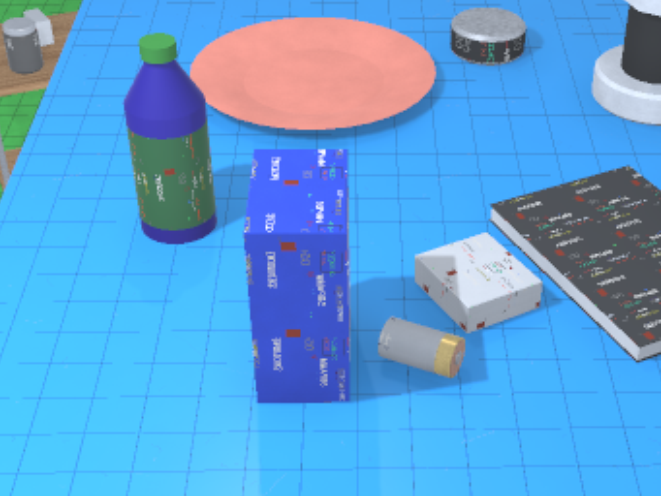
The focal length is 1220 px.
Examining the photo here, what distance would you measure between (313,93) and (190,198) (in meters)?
0.290

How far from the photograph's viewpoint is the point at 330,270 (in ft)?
2.804

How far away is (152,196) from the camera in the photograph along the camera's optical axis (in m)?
1.081

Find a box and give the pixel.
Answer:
[299,276]

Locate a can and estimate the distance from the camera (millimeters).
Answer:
(487, 35), 1366 millimeters

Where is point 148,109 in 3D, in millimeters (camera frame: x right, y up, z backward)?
(-149, 113, -1035)

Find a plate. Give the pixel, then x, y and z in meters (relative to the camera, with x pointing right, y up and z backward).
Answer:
(313, 72), at (-0.018, 0.191, -1.366)

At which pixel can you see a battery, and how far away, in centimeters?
(421, 347), 93.5 centimeters

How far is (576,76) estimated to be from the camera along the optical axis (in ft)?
4.467

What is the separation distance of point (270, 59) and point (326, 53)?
0.210 ft

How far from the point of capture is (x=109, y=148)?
1.245 meters

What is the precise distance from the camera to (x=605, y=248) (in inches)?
41.62

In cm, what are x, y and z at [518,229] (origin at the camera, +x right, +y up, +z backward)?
(16.8, 1.7, -108.4)

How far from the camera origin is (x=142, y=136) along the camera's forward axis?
1.048 metres

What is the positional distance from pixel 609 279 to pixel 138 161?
41.4cm

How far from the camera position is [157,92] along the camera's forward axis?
1033 millimetres

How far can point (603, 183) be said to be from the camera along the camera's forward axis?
3.760ft
